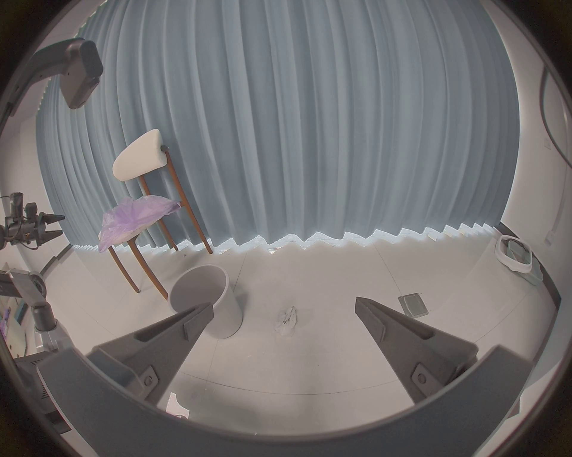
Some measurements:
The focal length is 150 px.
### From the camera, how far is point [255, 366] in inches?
16.5

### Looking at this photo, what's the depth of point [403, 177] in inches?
27.5

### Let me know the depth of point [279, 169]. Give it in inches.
29.6

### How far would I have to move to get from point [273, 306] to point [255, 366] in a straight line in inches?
10.2

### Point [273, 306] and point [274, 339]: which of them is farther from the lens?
point [273, 306]

